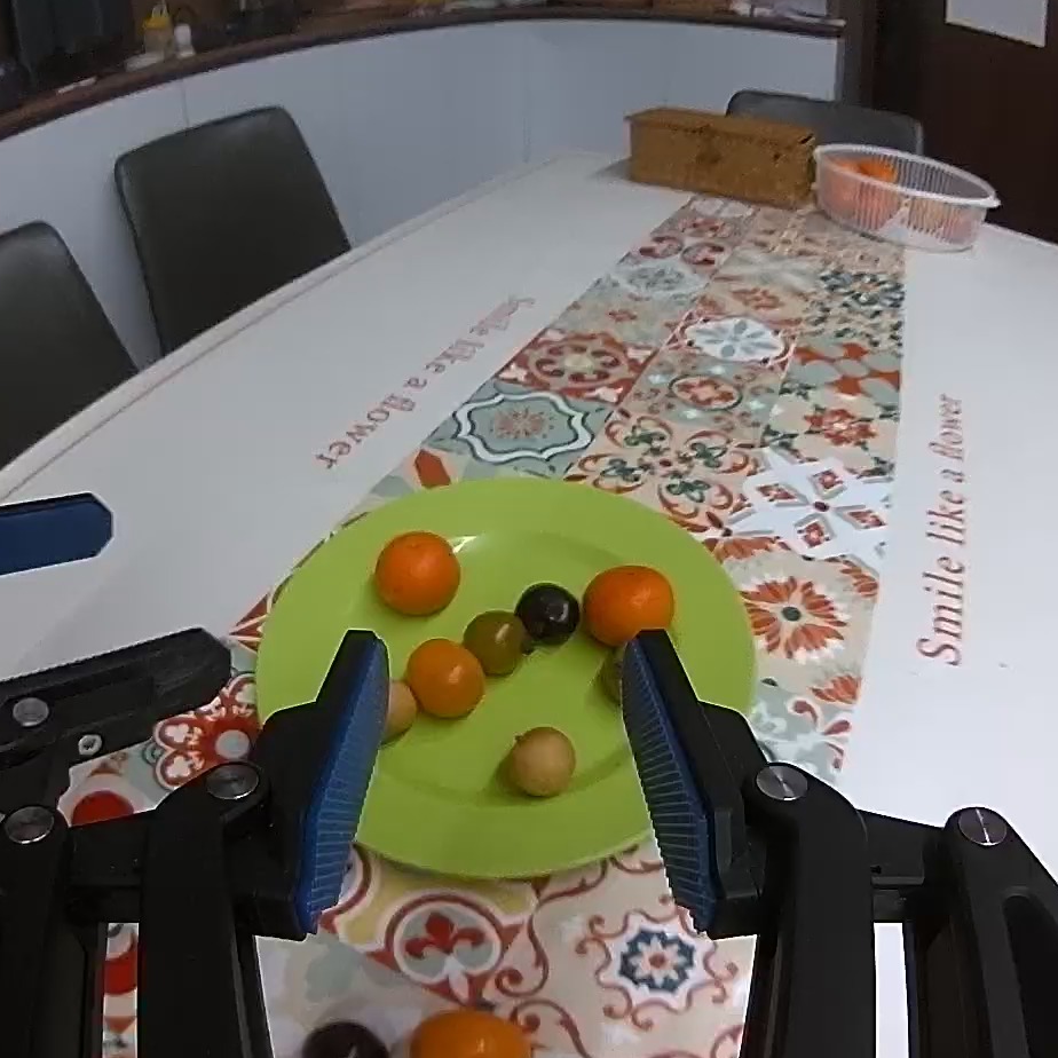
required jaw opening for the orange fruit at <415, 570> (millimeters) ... 40
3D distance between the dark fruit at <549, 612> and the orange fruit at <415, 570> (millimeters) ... 64
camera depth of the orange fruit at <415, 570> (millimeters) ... 317
